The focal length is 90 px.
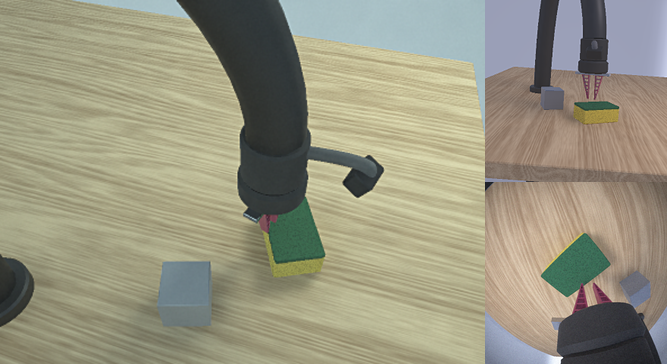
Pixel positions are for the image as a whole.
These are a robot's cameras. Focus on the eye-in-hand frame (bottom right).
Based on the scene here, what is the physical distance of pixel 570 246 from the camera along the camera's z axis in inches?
4.64

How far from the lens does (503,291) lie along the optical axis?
20.7 centimetres

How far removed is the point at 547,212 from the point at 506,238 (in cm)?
10.8

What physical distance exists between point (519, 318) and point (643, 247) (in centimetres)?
47.3

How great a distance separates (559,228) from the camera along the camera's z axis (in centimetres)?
14.1

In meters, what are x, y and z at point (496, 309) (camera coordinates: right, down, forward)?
(-0.363, 0.170, 0.261)

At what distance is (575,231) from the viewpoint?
14.4cm

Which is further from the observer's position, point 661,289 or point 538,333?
point 538,333

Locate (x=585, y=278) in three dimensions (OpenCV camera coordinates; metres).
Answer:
(0.015, 0.008, 0.142)

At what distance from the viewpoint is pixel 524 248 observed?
0.154 meters

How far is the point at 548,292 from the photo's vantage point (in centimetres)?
20.6

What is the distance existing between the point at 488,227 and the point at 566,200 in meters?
0.201

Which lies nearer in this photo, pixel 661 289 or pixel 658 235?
pixel 658 235

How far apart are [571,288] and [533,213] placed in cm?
15.6

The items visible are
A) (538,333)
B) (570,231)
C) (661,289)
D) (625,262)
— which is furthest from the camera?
(538,333)

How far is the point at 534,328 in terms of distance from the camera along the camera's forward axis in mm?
310

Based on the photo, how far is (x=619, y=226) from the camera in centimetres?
14.0
